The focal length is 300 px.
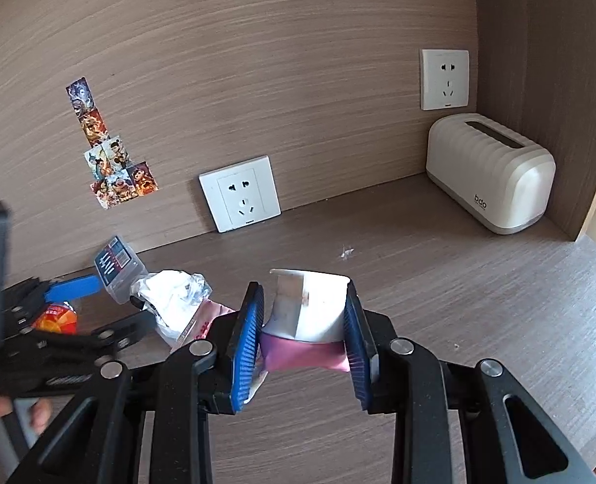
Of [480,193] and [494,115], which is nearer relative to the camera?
[480,193]

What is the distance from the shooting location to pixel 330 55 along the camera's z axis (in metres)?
0.282

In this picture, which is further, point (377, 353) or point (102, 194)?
point (102, 194)

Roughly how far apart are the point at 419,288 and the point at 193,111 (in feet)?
0.965

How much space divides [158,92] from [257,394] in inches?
11.91

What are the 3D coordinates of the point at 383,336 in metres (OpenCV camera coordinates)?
(0.026, 0.030, 0.087)

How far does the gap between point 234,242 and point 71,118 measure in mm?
253

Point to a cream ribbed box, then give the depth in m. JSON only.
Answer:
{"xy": [491, 171], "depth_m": 0.270}

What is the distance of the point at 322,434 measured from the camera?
18.5cm

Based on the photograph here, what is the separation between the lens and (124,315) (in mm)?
295

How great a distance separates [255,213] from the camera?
376mm

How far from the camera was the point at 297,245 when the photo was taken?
1.126 ft

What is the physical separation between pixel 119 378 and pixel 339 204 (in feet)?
1.151

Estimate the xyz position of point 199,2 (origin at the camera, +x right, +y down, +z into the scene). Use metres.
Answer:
(-0.099, -0.232, 0.213)

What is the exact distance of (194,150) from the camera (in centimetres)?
31.5

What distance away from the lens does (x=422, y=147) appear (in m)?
0.385

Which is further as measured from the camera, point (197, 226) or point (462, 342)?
point (197, 226)

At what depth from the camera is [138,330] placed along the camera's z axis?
0.590 feet
